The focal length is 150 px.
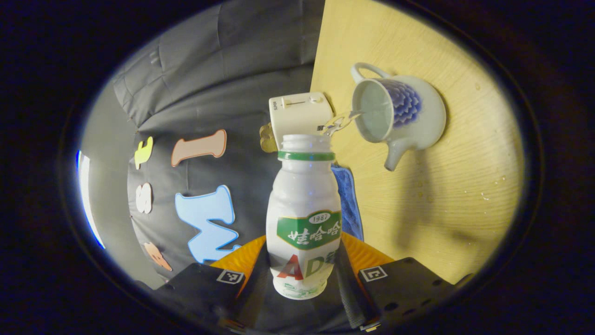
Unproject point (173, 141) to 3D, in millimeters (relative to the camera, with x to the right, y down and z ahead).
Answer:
(-710, -182, 597)

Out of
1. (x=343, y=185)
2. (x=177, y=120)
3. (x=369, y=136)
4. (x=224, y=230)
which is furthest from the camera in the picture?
(x=177, y=120)

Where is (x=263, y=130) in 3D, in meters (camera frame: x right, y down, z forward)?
(-0.124, -0.150, 0.475)

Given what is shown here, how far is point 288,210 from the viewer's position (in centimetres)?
8.9

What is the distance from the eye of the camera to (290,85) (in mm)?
662

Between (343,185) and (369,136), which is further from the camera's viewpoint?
(343,185)

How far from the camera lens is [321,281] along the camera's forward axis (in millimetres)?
105

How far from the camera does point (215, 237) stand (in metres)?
0.48

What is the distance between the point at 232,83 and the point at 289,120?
531 millimetres

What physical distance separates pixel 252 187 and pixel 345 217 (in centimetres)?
37.0

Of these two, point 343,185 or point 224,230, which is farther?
point 224,230

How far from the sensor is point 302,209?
8.7cm

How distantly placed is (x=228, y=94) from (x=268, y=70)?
252 mm

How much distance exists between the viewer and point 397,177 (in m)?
0.19

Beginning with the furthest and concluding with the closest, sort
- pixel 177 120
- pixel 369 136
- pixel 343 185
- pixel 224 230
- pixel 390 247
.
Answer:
1. pixel 177 120
2. pixel 224 230
3. pixel 343 185
4. pixel 390 247
5. pixel 369 136

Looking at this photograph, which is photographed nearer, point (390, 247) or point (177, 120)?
point (390, 247)

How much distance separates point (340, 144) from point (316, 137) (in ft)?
1.14

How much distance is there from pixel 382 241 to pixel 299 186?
26.0 centimetres

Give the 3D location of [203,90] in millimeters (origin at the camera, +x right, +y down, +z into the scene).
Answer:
(-530, -491, 579)

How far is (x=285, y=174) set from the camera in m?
0.10

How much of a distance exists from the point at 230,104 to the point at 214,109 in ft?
0.30

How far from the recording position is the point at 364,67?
0.392 ft

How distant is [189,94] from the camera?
1.838 ft
